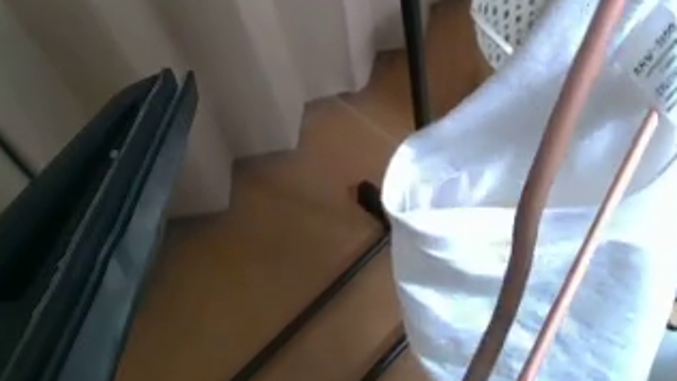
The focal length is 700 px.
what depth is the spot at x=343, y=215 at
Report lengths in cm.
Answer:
139.3 cm
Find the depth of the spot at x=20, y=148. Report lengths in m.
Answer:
0.979 m
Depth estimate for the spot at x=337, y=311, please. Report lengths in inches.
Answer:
50.7 in
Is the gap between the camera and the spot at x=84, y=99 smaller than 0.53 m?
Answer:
No
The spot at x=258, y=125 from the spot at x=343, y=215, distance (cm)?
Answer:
24.5 cm
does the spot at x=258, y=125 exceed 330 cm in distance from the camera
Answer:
No
